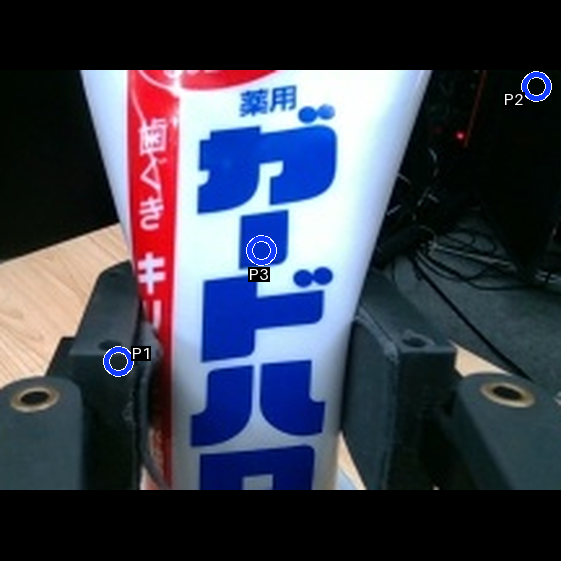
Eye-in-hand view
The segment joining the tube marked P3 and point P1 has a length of 24 mm.
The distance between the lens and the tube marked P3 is 78 mm.
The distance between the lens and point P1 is 70 mm.
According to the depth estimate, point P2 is 1704 mm from the camera.
